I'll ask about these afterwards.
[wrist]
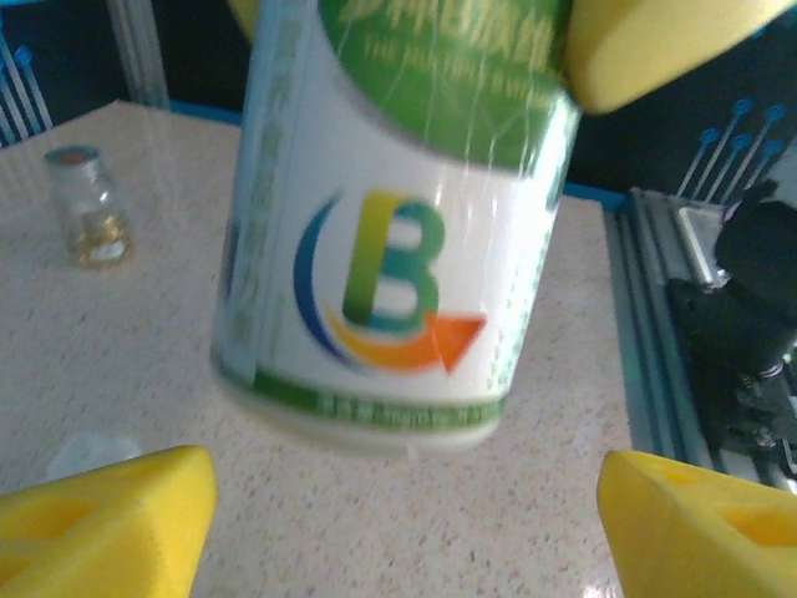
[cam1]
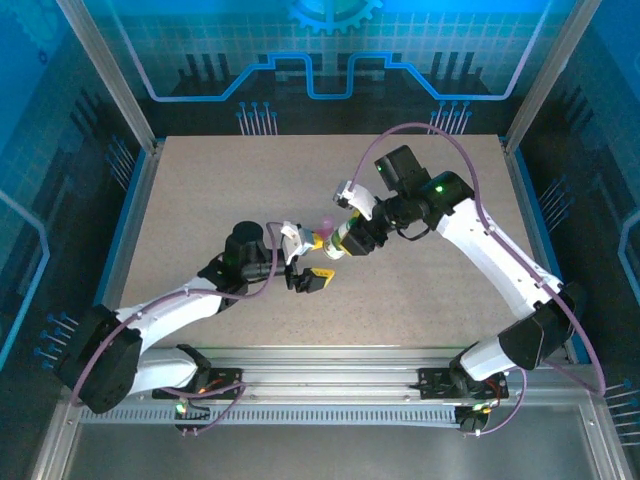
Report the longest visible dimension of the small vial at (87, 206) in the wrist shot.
9.9 centimeters
